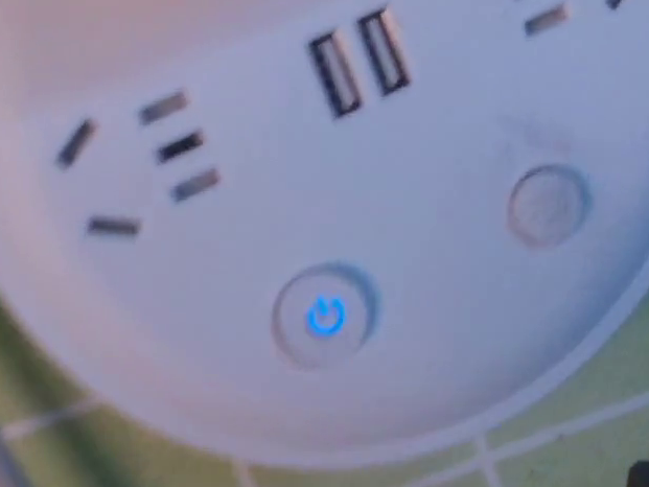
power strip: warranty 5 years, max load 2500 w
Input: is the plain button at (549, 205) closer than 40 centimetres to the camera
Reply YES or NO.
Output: YES.
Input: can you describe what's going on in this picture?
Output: it's a close-up of a rounded white power strip with socket slots, two usb ports and two round buttons. one button has a glowing blue power symbol. it's sitting on a green surface with pale grid lines.
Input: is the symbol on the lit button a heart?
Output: no, it's a power symbol
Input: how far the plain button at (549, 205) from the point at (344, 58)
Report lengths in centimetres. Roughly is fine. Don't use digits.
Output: Five centimetres.
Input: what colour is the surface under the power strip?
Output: green with pale lines
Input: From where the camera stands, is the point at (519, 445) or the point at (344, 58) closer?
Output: The point at (344, 58).
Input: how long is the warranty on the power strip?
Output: 5 years
